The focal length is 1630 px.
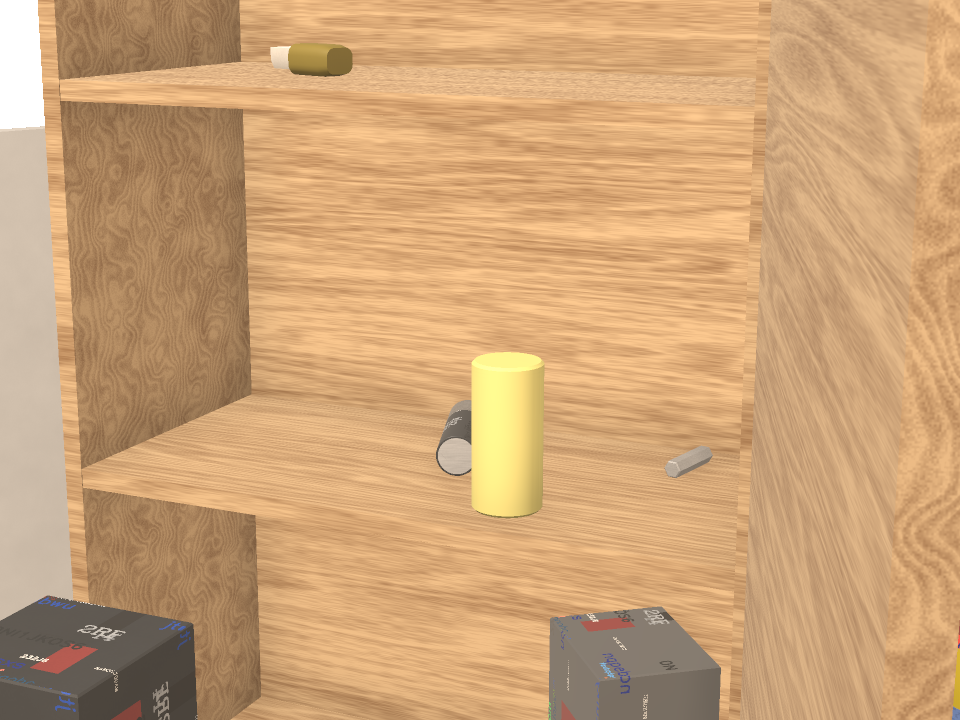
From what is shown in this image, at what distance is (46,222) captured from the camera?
133.7 cm

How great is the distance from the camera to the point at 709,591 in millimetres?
882

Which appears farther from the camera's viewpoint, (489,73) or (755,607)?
(489,73)

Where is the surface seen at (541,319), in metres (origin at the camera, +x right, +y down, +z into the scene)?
(0.033, -0.022, 0.887)

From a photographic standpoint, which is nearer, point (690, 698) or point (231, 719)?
point (690, 698)

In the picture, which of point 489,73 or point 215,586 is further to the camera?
point 215,586

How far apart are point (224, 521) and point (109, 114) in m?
0.262

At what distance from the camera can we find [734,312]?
2.762 ft

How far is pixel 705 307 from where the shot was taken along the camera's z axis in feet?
2.781

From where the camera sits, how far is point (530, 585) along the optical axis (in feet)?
3.038

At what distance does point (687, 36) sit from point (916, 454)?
0.536 meters

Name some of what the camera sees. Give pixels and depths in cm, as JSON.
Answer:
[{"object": "battery", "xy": [456, 441], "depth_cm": 81.7}]

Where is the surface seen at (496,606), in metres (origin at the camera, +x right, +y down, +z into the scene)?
(0.009, 0.142, 0.938)

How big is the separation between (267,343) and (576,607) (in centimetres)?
23.8

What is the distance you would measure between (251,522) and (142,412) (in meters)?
0.142

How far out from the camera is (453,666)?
95.9 cm

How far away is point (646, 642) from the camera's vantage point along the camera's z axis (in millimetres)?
819

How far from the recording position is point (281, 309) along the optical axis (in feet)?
3.132
